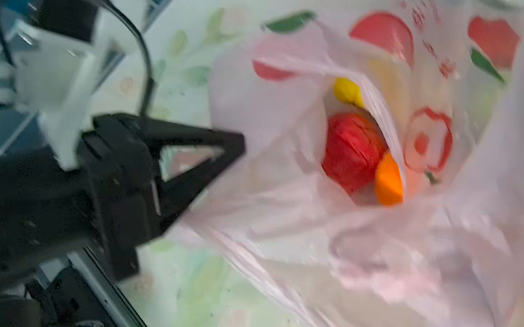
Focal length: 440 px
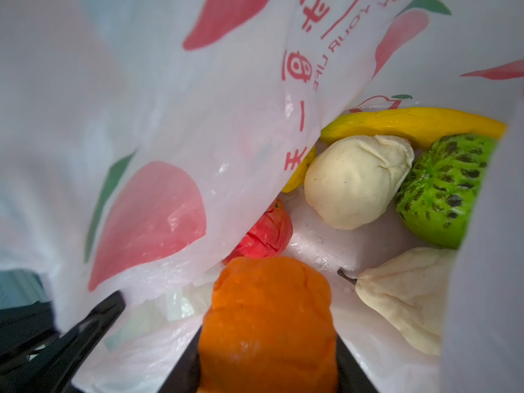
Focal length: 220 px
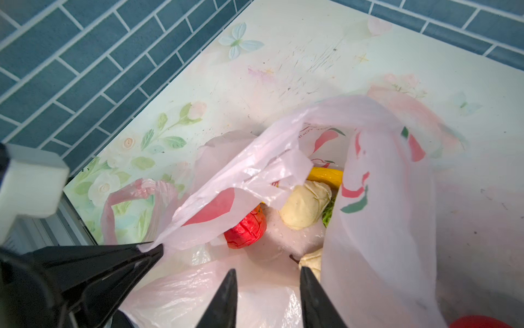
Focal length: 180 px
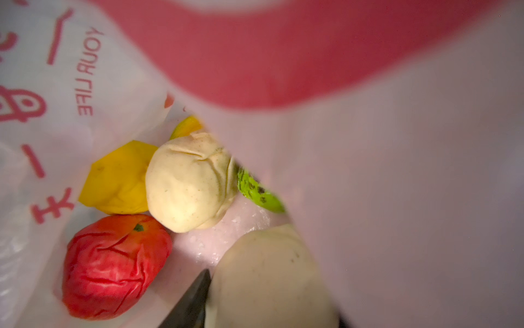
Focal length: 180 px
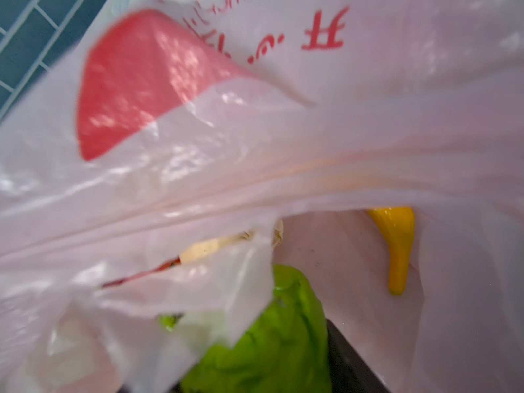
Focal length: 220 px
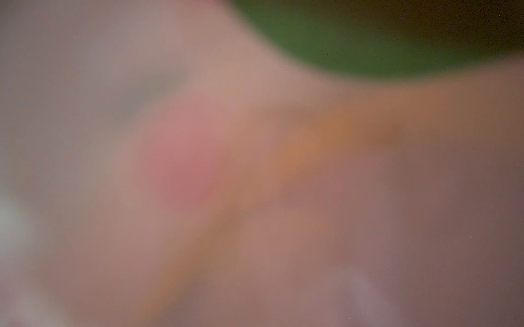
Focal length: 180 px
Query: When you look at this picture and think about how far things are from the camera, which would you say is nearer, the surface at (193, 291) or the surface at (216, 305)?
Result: The surface at (216, 305)
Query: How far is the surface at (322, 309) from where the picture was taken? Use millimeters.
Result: 82 millimetres
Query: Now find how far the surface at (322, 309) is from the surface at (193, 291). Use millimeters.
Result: 111 millimetres
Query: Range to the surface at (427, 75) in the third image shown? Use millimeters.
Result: 362 millimetres
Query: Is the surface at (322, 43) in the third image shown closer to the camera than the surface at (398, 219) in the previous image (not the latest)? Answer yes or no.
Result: No
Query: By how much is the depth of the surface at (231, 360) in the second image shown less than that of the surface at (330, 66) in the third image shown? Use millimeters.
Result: 338 millimetres
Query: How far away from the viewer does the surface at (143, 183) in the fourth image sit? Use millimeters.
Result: 141 millimetres
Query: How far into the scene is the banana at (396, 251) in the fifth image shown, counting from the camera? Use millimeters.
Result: 168 millimetres
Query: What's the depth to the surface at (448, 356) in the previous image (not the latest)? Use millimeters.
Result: 158 millimetres
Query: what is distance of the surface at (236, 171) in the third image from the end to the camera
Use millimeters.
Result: 139 millimetres
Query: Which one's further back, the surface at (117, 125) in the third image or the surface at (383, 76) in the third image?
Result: The surface at (117, 125) in the third image
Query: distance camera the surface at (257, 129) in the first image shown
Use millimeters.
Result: 302 millimetres
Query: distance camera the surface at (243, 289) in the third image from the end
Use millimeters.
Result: 72 millimetres
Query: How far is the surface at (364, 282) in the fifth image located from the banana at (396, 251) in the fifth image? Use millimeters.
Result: 35 millimetres
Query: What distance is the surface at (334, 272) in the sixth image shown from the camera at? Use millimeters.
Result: 83 millimetres
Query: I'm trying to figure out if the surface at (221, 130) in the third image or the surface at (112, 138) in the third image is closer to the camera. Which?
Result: The surface at (221, 130) in the third image
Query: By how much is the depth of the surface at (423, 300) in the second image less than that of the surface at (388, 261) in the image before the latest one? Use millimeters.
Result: 37 millimetres
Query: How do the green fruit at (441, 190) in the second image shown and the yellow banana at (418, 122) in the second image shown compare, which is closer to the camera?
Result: The green fruit
